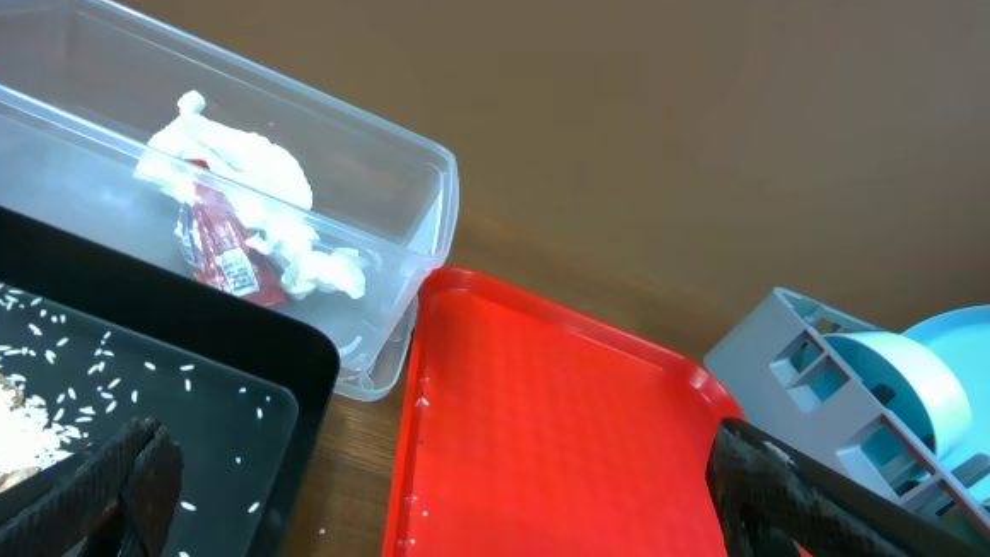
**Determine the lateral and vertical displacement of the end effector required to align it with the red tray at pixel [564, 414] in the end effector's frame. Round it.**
0.09m right / 0.21m down.

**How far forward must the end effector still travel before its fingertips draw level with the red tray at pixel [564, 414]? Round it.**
0.23m.

